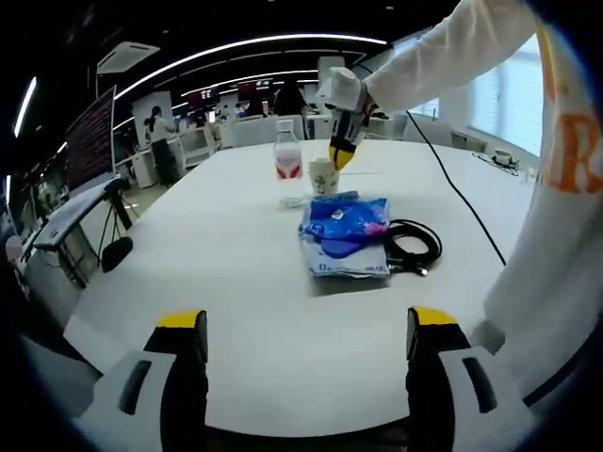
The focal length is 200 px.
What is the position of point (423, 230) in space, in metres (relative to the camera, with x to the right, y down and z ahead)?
(0.218, 0.012, 0.328)

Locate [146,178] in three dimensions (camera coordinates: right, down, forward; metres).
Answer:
(-3.239, -0.915, 2.968)

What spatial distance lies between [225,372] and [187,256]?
0.219 m

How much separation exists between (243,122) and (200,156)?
1598mm

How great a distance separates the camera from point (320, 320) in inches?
7.99

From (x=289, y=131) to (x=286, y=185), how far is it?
110 millimetres

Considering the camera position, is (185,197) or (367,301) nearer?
(367,301)

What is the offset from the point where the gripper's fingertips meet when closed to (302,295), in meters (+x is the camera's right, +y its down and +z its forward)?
(-0.003, 0.038, 0.111)

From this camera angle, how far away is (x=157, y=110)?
226.8cm

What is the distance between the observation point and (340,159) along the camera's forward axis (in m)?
0.379

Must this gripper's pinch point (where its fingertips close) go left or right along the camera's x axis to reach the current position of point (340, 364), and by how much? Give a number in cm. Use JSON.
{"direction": "right", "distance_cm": 3.5}

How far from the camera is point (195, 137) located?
2.158 metres

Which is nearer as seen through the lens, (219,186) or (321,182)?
(321,182)

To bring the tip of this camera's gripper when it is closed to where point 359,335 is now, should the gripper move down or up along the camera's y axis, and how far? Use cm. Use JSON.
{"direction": "down", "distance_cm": 6.8}

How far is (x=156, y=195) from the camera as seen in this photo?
8.630ft

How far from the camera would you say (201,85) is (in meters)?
3.936

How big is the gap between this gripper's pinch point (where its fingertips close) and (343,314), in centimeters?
10.8

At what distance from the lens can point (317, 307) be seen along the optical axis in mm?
218

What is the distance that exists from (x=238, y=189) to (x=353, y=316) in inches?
17.73

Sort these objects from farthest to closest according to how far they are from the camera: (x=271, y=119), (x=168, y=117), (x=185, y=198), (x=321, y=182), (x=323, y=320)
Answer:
(x=168, y=117) > (x=271, y=119) > (x=185, y=198) > (x=321, y=182) > (x=323, y=320)

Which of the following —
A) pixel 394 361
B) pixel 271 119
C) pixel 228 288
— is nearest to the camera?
pixel 394 361

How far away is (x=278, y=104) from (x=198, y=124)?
1150mm

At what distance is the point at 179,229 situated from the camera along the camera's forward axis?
0.375 metres

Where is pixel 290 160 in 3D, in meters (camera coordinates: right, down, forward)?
(-0.032, -0.120, 0.365)

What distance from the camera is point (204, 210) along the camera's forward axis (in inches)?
17.27

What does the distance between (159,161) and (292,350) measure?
3726mm

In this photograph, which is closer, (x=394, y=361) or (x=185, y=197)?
(x=394, y=361)
